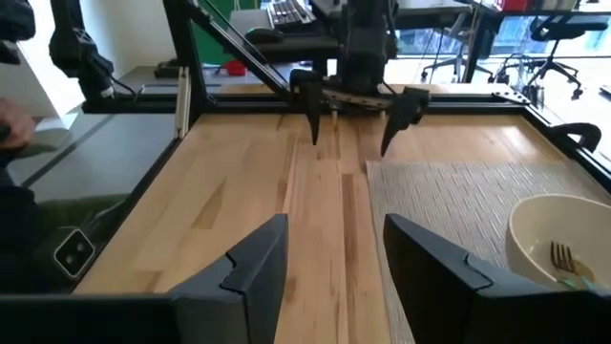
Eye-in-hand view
### In the approach direction, what's the distance between the fingertips and the fork at (563, 257)? In millimetres, please.
Approx. 205 mm

### left/right + up/down from the gripper's centerline to the fork at (563, 257)
In millimetres, please.
Right 283 mm and down 161 mm

